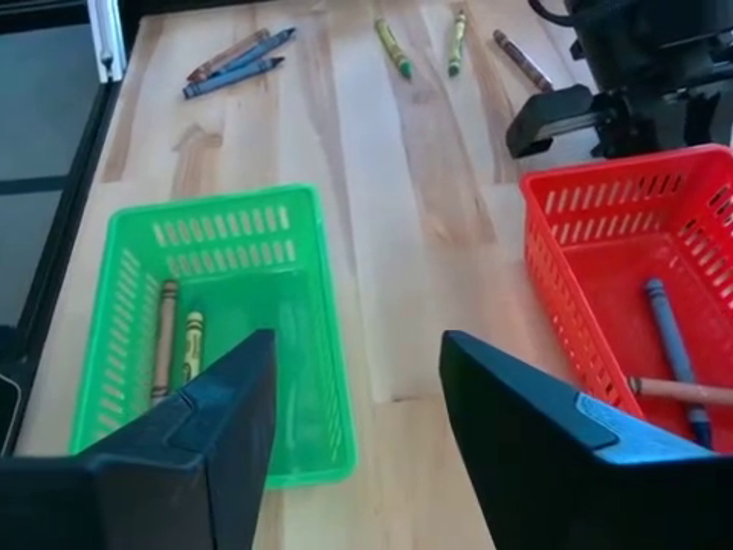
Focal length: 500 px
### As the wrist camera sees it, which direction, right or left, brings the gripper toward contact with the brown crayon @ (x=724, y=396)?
Right

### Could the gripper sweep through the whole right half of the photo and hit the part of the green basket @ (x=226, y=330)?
No

